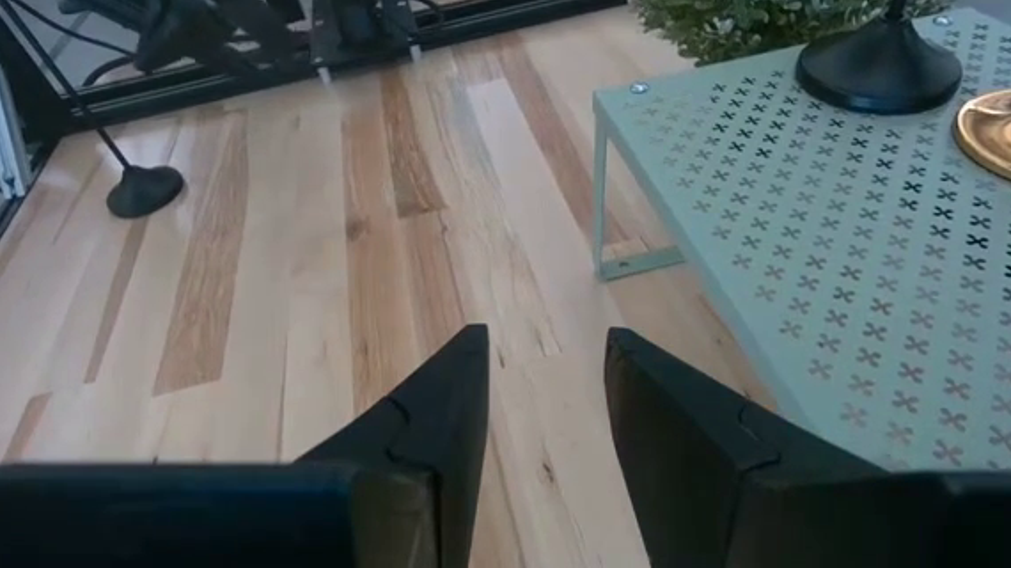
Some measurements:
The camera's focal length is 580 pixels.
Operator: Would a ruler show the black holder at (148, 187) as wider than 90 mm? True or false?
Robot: False.
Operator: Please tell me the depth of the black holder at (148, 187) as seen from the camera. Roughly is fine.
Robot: The distance from the camera to the black holder at (148, 187) is 511 mm.
